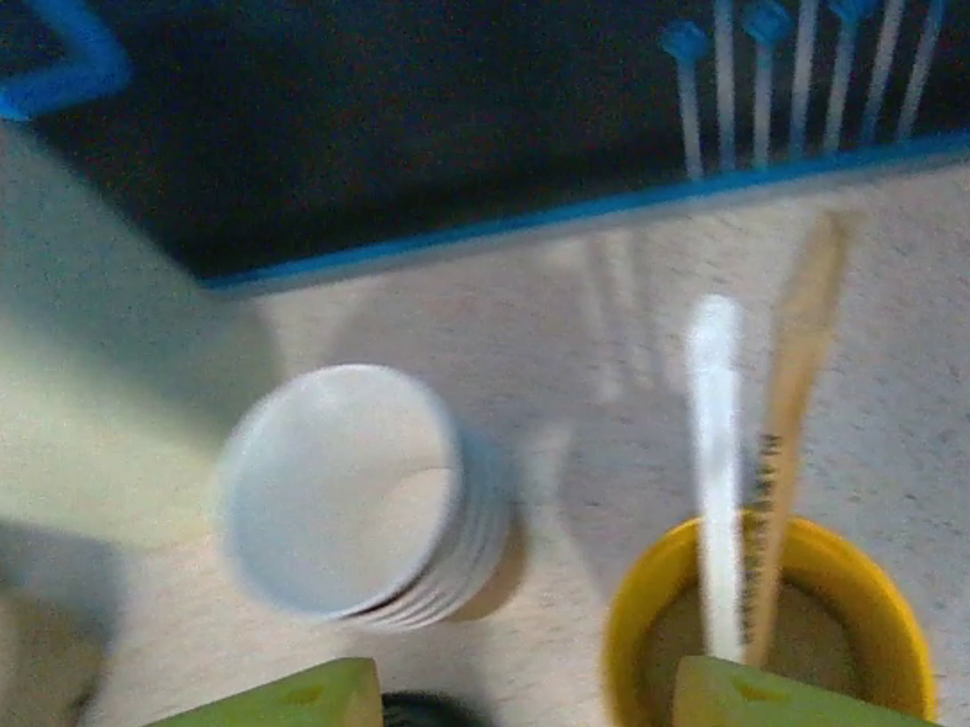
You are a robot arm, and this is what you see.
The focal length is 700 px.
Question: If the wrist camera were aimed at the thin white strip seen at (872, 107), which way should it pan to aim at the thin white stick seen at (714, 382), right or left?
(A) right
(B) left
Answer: (B) left

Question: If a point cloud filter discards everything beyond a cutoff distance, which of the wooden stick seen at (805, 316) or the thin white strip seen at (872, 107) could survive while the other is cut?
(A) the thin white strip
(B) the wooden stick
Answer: (B) the wooden stick

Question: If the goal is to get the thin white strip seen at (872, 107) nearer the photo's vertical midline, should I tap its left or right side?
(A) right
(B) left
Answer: (A) right

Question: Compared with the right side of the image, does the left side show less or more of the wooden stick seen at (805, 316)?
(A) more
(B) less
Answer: (B) less

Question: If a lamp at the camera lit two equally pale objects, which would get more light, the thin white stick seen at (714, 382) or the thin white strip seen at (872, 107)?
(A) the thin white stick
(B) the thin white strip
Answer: (A) the thin white stick

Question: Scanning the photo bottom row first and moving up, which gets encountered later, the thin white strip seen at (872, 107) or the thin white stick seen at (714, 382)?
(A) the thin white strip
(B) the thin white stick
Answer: (A) the thin white strip

